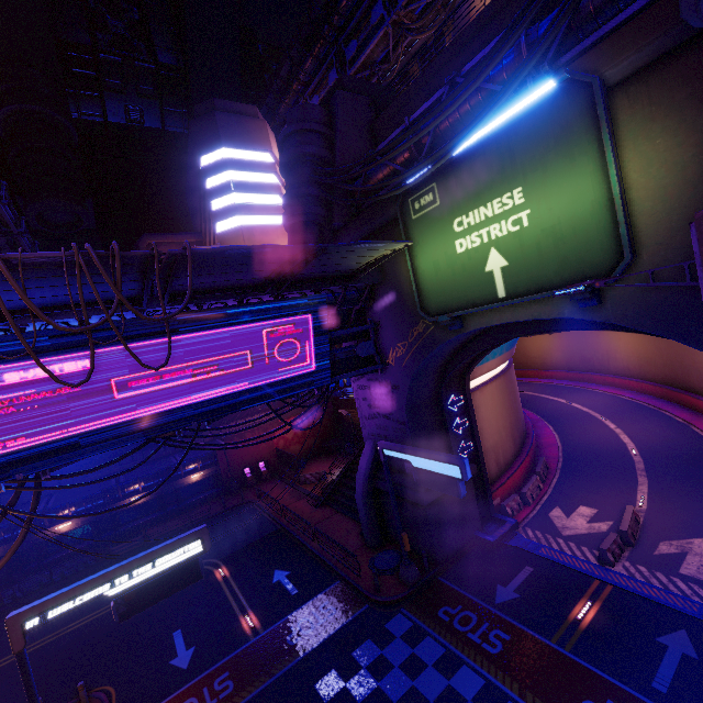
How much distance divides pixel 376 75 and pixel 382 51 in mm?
3187

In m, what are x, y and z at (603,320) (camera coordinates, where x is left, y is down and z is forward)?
(-7.52, -0.93, 10.48)

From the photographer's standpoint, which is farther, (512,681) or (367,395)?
(367,395)

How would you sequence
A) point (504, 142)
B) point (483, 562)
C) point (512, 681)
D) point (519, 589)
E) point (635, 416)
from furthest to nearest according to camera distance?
point (635, 416) > point (483, 562) > point (519, 589) > point (512, 681) > point (504, 142)

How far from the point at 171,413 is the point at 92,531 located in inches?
1027

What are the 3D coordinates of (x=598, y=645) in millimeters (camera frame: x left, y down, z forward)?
(-8983, 10704, 12805)

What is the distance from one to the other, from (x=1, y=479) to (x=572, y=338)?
5584cm

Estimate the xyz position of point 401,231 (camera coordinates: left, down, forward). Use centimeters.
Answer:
(-217, -521, 1523)

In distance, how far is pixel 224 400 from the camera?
14.0 meters

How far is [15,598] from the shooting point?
2428 centimetres

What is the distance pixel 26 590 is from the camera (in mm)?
24594

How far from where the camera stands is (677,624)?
12.9 m

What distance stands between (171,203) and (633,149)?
70.6 meters

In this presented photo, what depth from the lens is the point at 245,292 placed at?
13812mm

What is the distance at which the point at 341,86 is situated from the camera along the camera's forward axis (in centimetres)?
2022

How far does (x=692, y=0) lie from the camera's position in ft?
20.1

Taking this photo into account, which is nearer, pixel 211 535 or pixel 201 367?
pixel 201 367

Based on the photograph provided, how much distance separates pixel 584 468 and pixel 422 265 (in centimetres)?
2113

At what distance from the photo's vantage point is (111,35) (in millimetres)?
52594

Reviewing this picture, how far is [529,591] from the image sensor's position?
15797 millimetres

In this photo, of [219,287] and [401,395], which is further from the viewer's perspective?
[401,395]

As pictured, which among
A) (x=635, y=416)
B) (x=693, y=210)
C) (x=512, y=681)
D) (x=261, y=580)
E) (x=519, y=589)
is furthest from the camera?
(x=635, y=416)

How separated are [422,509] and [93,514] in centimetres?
1435
